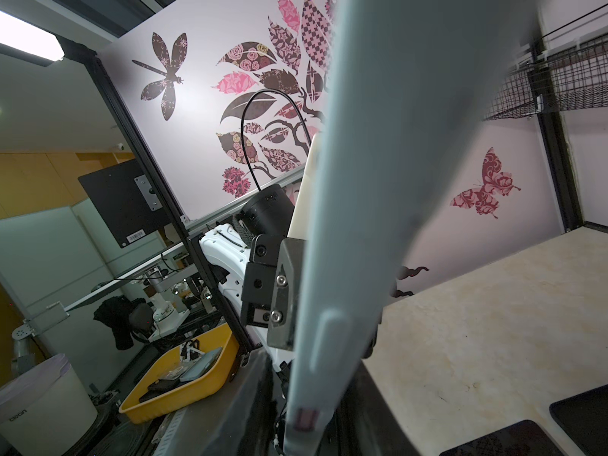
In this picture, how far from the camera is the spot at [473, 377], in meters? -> Roughly 0.469 m
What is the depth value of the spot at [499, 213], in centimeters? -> Roughly 73.5 cm
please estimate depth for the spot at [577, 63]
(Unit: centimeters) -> Roughly 54.0 cm
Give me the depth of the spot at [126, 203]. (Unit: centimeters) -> Roughly 81.3 cm
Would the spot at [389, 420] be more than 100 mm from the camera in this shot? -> No
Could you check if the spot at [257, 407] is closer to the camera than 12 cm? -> Yes
